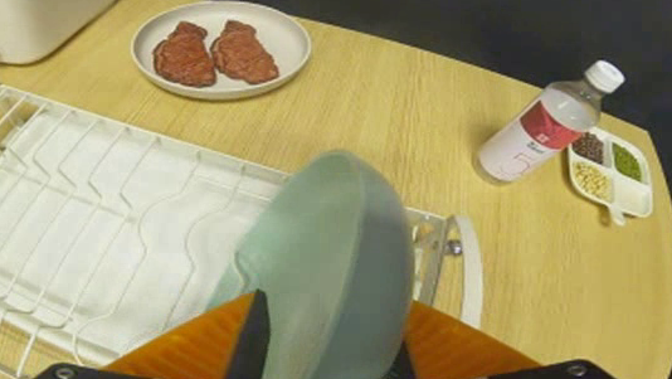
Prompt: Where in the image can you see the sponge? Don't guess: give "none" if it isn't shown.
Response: none

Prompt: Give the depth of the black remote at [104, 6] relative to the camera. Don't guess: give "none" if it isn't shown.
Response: none

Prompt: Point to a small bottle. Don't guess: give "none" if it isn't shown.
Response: [545, 125]

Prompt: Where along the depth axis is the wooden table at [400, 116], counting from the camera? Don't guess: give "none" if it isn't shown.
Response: about 46.1cm

